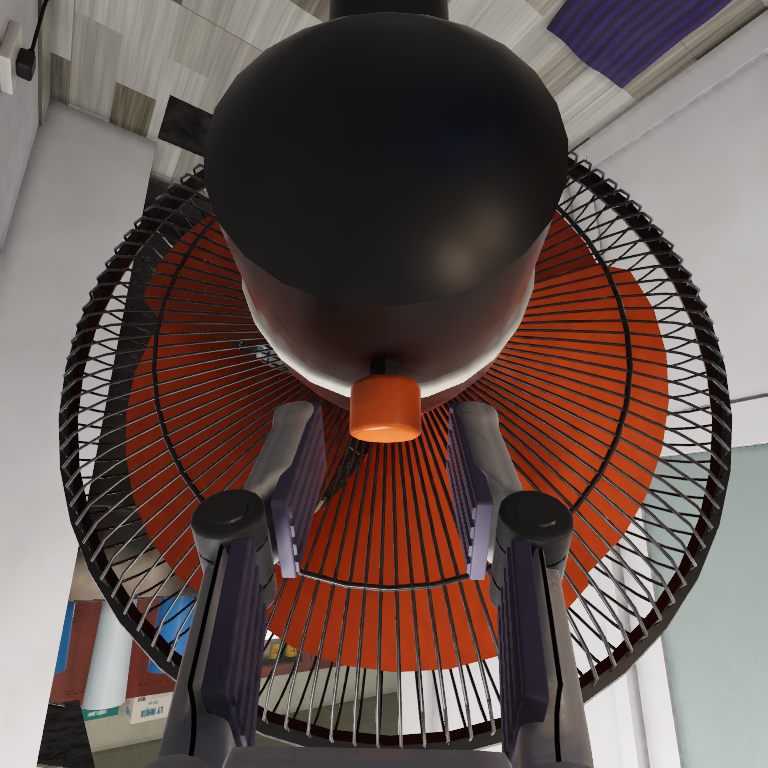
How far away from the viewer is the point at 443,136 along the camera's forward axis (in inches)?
4.66

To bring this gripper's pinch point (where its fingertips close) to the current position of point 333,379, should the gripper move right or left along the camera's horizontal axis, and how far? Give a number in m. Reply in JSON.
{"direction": "left", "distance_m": 0.018}

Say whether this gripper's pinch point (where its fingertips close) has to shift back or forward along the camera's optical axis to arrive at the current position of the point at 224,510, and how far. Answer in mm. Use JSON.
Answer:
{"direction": "back", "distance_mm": 35}

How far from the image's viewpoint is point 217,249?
0.34 meters

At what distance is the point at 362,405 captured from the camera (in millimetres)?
141

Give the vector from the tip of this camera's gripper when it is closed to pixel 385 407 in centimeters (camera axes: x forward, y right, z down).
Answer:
(0.4, 0.0, -1.6)

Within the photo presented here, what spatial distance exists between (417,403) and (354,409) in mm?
19

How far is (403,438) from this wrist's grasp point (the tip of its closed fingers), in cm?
1.6

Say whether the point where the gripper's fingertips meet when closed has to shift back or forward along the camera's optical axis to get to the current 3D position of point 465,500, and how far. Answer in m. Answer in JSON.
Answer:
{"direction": "back", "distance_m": 0.020}

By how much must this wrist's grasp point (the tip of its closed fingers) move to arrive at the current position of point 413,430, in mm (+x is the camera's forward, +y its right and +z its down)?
(6, 8, -9)

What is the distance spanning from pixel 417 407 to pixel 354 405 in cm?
1.9

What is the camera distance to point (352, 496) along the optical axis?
23.5 centimetres

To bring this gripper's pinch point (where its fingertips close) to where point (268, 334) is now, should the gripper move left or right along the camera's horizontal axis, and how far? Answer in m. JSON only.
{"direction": "left", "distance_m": 0.043}

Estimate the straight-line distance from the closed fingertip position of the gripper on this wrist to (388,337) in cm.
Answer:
3.6

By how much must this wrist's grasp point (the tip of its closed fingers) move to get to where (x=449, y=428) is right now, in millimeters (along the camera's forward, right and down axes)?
(8, 19, -9)

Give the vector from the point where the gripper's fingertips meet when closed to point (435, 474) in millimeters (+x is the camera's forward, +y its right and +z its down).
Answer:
(160, 31, 33)

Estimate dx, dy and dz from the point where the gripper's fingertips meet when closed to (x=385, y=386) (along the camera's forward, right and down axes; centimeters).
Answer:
(0.6, 0.0, -2.2)

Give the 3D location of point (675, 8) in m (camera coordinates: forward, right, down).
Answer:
(1.091, 0.662, -0.852)

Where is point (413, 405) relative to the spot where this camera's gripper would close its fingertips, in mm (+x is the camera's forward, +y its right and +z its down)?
(8, 9, -16)

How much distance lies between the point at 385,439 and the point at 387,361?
0.080 feet
